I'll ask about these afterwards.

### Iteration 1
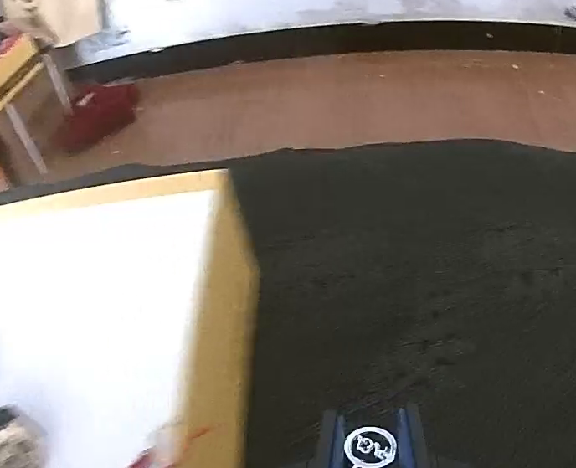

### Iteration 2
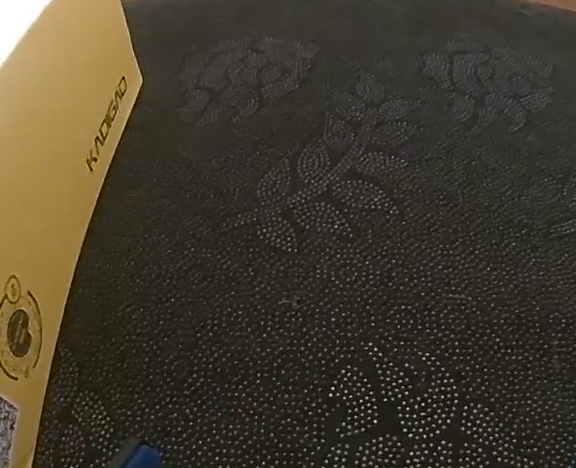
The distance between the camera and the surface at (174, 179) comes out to 11 inches.
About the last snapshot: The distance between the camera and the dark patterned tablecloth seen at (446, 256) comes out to 9 inches.
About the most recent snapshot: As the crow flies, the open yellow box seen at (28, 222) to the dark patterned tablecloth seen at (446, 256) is 7 inches.
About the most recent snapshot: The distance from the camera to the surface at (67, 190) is 9 inches.
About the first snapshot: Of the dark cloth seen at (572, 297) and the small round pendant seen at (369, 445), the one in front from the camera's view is the small round pendant.
